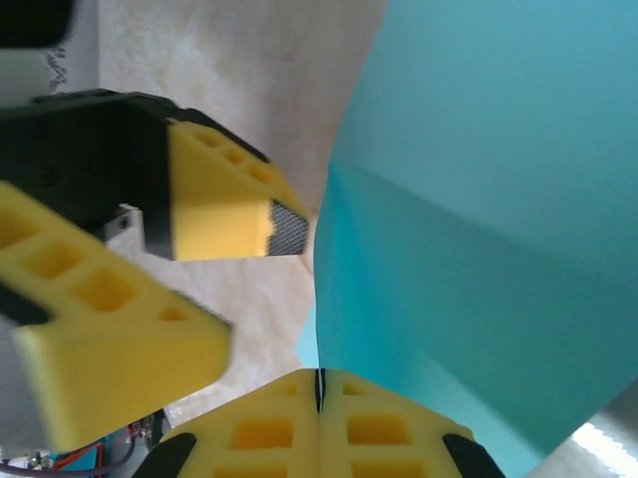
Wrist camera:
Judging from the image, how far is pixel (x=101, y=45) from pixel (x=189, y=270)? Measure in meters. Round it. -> 0.40 m
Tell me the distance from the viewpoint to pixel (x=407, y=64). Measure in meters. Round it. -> 0.12 m
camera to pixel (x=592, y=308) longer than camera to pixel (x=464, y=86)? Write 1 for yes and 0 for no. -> 0
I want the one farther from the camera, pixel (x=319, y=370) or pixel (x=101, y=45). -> pixel (x=101, y=45)
